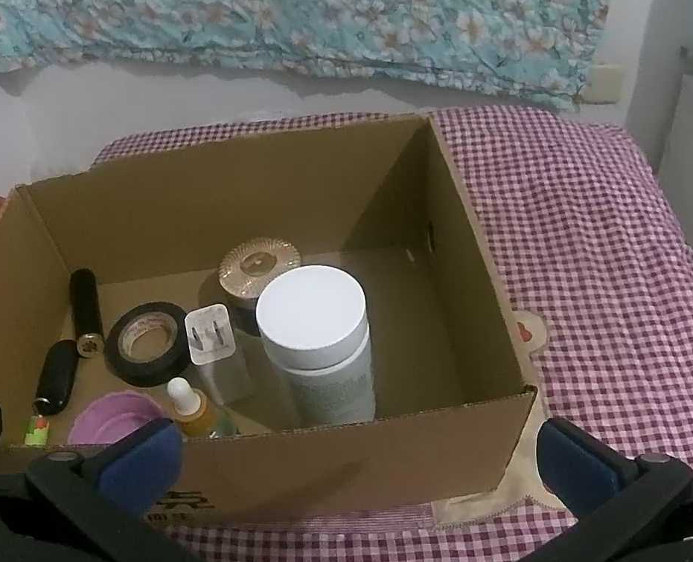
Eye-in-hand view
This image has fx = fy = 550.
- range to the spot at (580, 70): 92 centimeters
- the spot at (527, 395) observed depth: 21 centimeters
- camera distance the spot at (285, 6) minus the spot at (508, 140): 38 centimeters
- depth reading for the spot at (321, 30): 91 centimeters
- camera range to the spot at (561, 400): 32 centimeters
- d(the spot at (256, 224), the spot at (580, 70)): 80 centimeters
